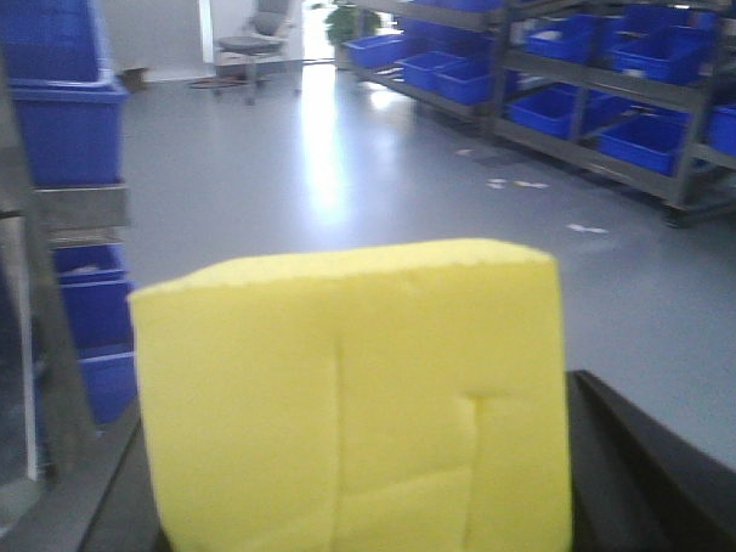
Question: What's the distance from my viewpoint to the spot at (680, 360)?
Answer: 6.0 ft

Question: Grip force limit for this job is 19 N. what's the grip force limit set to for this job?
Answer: The grip force limit is 19 N.

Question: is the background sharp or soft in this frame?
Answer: Soft and a bit blurry

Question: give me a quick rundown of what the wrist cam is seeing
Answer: A pale yellow, soft-looking object fills the lower middle of the view, close to the camera. Behind it is a shiny grey floor with racks of blue bins on both sides. A chair and a green plant are visible toward the back.

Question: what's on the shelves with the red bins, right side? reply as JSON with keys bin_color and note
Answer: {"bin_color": "blue", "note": "the bins on the right-side shelves are blue, not red"}

